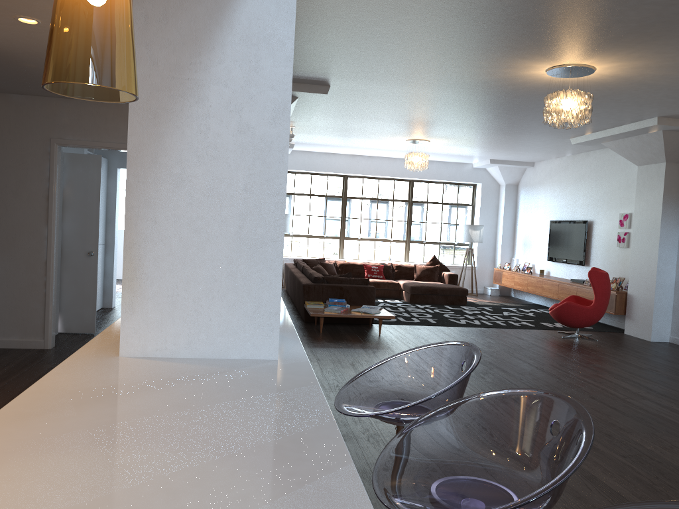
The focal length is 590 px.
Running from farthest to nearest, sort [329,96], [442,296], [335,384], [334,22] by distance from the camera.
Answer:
1. [442,296]
2. [329,96]
3. [335,384]
4. [334,22]

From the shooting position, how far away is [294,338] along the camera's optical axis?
9.10ft

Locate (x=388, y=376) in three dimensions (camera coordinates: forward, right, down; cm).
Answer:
(222, 19, 46)

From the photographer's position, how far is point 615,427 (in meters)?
4.44

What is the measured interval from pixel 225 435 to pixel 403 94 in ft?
19.8

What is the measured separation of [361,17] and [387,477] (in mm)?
3850

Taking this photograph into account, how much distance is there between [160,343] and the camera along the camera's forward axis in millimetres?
2251

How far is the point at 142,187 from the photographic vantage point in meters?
2.21

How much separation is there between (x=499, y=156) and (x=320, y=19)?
320 inches

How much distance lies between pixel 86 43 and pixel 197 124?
1332 millimetres

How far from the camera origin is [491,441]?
1.57 m

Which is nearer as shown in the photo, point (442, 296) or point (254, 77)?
point (254, 77)

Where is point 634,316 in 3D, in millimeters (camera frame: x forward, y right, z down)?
(8743, 4392, 922)

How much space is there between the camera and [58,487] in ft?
3.78

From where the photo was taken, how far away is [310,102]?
7.27 m

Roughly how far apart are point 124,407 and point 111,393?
15cm

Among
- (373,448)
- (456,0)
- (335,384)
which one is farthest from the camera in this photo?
(335,384)

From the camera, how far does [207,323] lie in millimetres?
2274

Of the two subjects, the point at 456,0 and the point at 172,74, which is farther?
the point at 456,0

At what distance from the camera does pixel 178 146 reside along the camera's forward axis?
2218mm

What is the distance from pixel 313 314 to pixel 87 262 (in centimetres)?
272

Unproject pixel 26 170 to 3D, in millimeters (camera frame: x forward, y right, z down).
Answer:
(5784, -3075, -825)

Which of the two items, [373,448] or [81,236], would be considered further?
[81,236]
